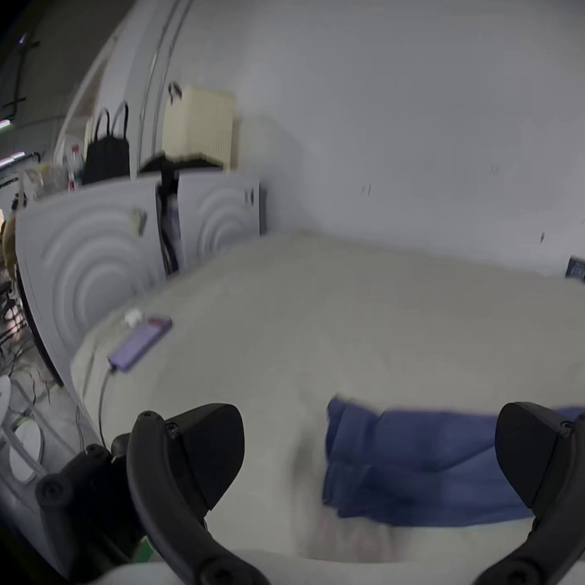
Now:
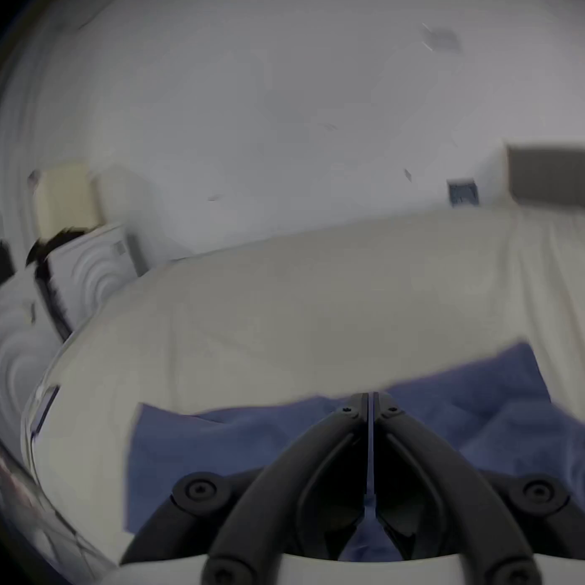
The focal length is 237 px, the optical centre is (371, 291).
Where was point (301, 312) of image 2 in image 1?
[486, 345]
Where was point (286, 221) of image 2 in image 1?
[424, 238]
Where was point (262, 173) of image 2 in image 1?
[418, 187]
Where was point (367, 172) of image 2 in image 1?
[510, 222]
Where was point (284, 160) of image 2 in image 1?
[442, 183]
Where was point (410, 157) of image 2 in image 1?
[548, 222]
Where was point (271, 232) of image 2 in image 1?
[407, 243]
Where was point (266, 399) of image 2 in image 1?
[488, 415]
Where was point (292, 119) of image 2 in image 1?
[460, 148]
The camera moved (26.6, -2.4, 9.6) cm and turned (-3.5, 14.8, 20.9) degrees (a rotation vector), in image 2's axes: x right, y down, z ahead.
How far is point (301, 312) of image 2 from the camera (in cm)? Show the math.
In image 1: (486, 345)
Lens distortion: too large to triangulate
Depth ≈ 41.4 cm
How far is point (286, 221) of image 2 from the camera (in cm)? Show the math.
In image 1: (424, 238)
Lens distortion: too large to triangulate
Depth ≈ 109.3 cm
